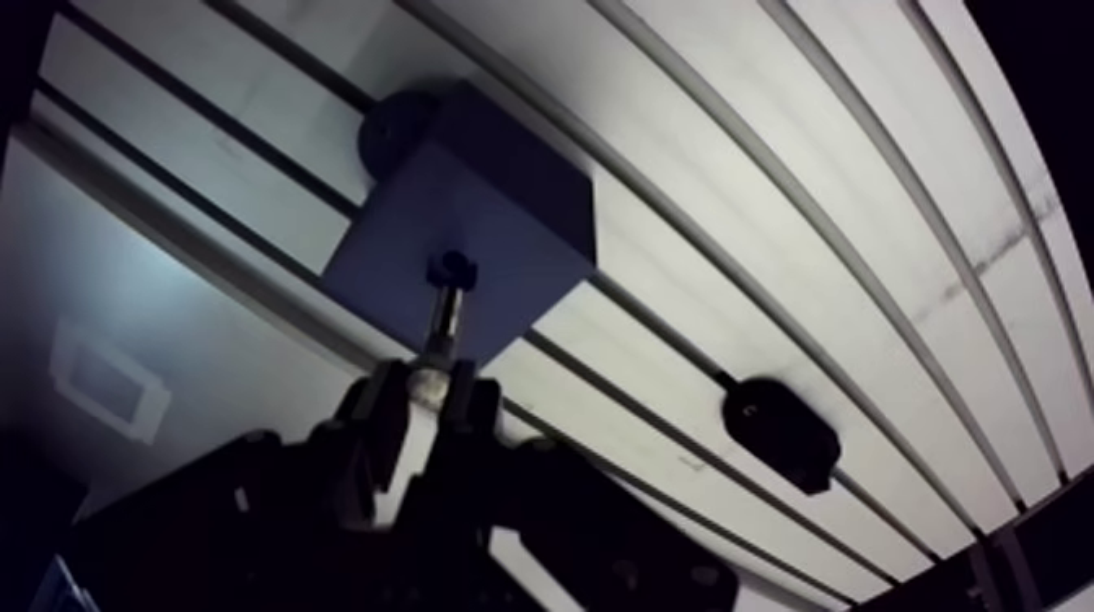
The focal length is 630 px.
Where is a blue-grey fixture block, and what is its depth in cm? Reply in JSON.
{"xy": [484, 196], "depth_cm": 20.4}
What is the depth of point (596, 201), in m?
0.281
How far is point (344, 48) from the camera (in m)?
0.238
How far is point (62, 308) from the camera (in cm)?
31.9
